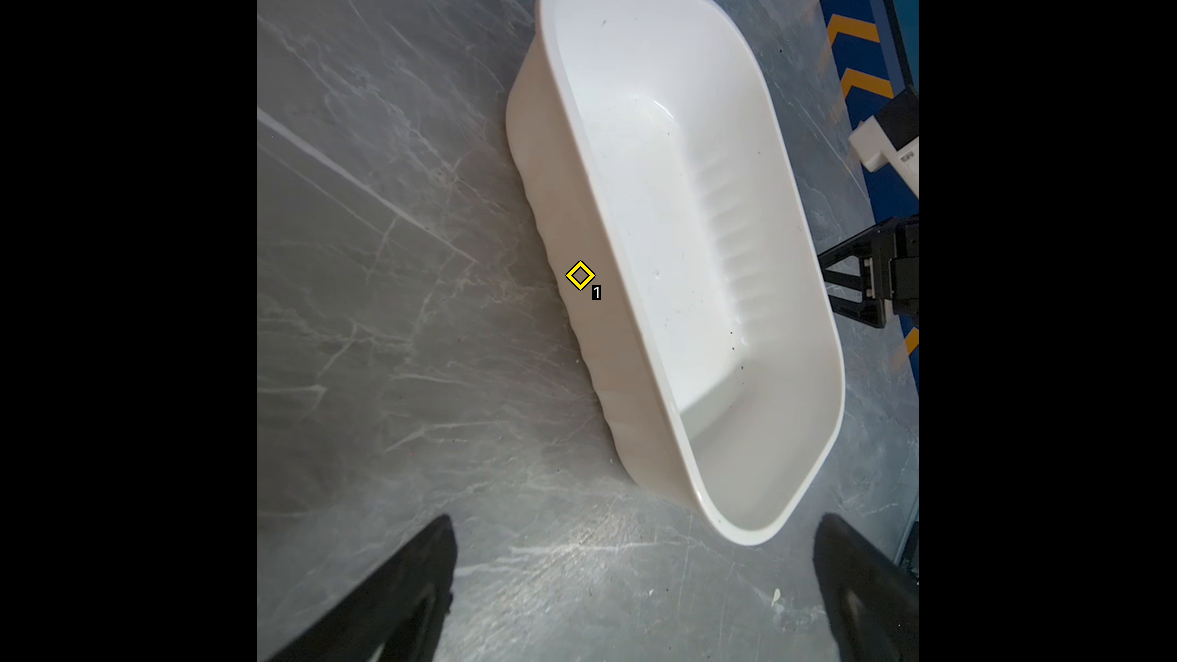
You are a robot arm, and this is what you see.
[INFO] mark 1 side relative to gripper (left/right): Left.
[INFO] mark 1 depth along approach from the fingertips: 3.5 inches.
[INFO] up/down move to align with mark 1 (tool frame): Up 1.4 inches.
